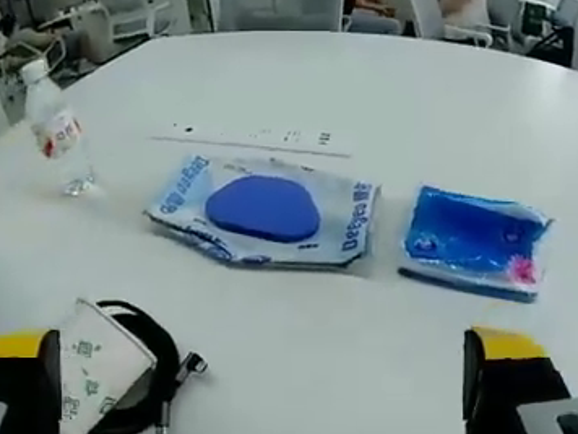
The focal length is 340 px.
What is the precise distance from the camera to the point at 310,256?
29.7cm

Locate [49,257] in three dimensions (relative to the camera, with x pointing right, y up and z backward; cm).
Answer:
(-26.3, -5.3, -31.3)

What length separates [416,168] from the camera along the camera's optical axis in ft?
1.293

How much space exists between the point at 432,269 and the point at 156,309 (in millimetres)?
235

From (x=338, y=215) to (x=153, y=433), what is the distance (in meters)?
0.246

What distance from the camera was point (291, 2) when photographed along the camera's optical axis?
3.084ft

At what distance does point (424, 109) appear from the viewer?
1.640 ft

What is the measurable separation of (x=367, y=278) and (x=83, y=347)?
0.733ft

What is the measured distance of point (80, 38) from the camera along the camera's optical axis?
299.7 cm

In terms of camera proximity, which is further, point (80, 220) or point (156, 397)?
point (80, 220)

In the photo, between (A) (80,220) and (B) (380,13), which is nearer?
(A) (80,220)

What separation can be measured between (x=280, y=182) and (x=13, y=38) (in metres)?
4.061

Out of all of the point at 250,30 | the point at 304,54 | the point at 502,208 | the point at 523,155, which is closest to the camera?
the point at 502,208

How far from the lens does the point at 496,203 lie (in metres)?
0.265

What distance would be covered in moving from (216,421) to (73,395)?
0.319 feet

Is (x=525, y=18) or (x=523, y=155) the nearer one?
(x=523, y=155)

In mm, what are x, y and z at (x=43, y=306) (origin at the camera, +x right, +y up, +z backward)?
(-237, -96, -267)

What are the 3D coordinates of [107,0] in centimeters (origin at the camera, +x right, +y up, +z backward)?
(-178.2, 213.5, -257.7)

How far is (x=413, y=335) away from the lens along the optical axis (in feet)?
0.805

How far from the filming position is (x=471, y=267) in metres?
0.267

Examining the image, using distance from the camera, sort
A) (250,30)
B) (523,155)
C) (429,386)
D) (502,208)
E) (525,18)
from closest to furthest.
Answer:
(429,386), (502,208), (523,155), (250,30), (525,18)

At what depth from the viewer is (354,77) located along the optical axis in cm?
60.7

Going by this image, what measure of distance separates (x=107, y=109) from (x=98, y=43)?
129.30 inches
